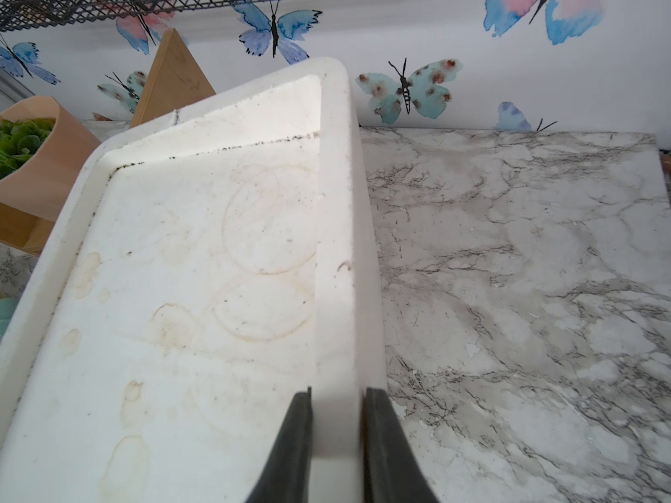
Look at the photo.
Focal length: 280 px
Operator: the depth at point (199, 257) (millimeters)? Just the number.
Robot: 143
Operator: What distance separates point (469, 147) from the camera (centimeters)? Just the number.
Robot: 43.0
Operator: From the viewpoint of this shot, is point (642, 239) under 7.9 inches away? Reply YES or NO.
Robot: NO.
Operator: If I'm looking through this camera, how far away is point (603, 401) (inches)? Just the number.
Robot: 11.3
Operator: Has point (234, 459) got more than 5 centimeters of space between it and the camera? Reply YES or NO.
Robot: YES.
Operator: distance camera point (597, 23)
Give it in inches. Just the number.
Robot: 11.9
